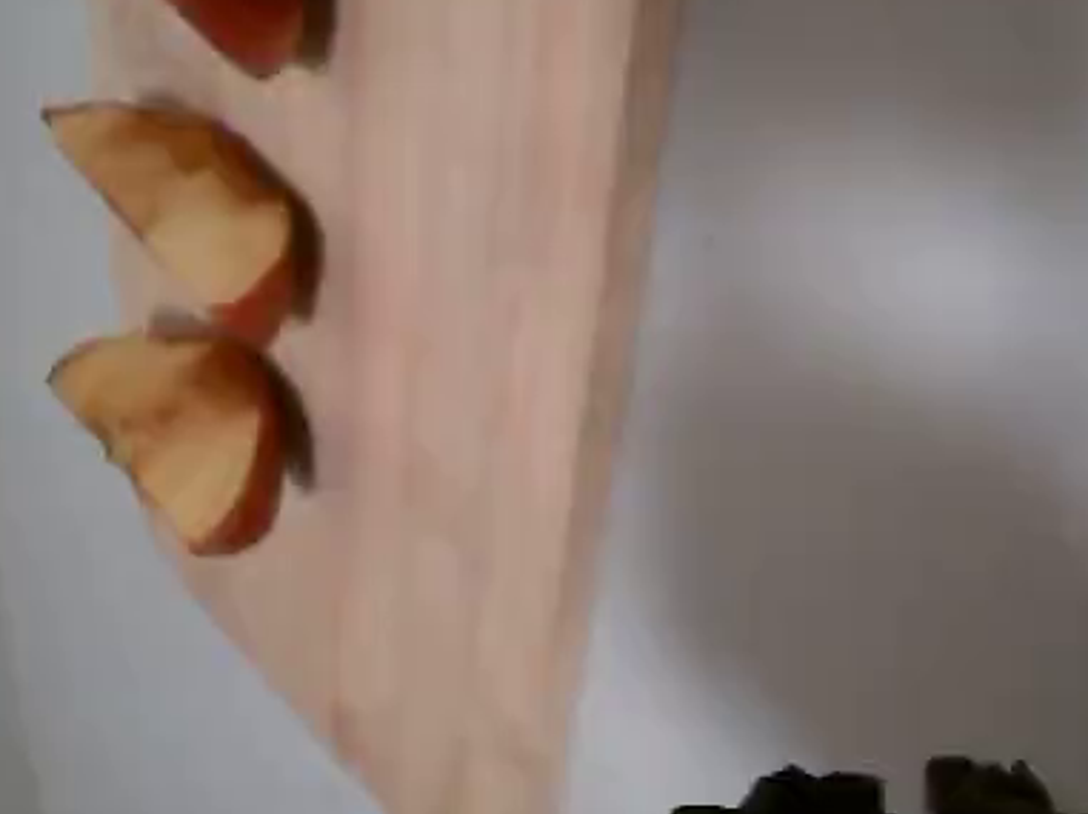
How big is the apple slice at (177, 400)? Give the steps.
Physical size: about 3.8 cm
Edges: (123, 334), (272, 514)
Apparent size = sqrt((272 - 123)^2 + (514 - 334)^2) = 234 px
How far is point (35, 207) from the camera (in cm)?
23.4
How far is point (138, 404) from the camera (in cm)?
14.6
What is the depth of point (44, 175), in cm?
22.5
